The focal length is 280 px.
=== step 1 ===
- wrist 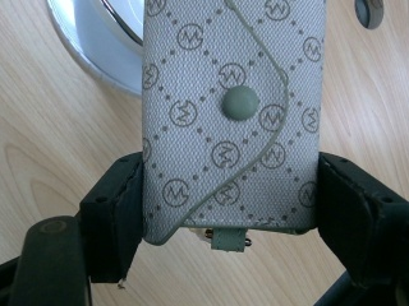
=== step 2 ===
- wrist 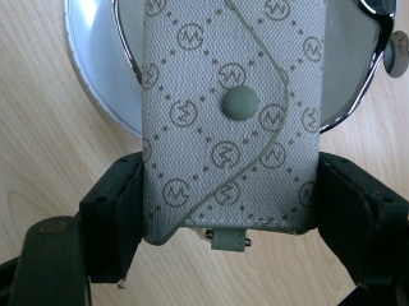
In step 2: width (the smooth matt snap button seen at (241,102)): 1.1 centimetres.
